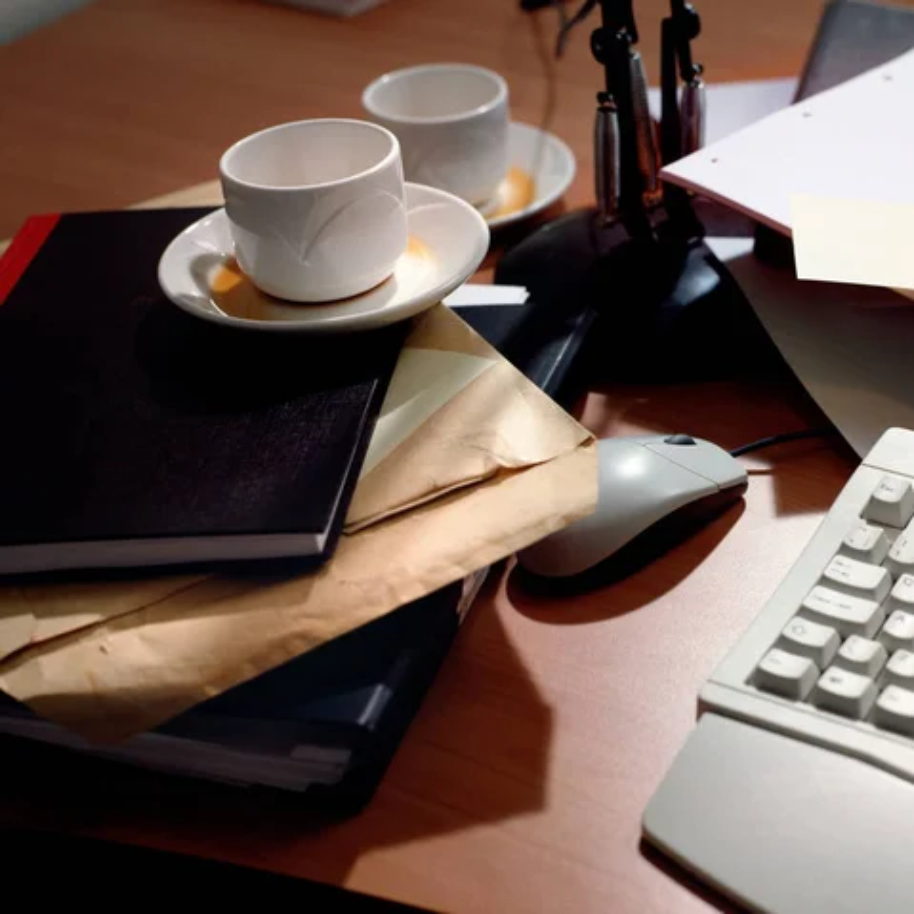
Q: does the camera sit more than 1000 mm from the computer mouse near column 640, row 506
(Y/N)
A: N.
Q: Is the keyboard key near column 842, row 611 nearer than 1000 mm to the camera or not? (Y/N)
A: Y.
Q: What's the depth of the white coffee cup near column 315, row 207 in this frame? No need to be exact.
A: 780 mm.
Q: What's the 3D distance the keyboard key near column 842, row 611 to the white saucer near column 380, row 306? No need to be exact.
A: 250 mm.
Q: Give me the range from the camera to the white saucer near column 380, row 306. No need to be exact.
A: 811 mm.
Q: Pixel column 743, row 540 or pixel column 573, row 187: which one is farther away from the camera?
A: Pixel column 573, row 187.
